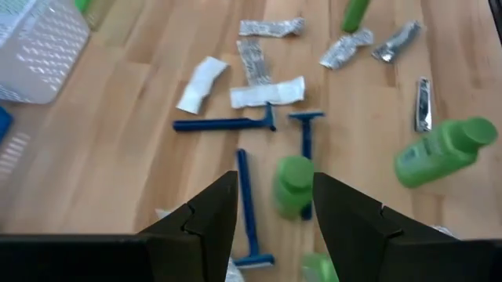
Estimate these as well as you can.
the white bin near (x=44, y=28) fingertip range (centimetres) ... 31.6
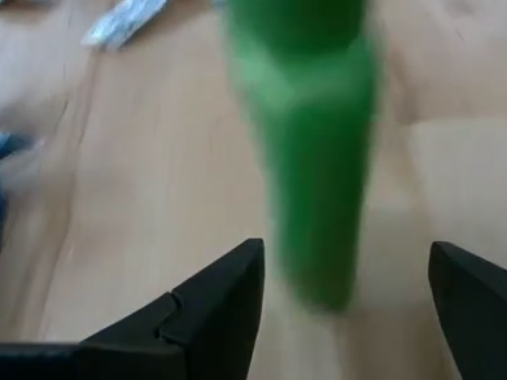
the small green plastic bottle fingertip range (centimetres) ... 6.1
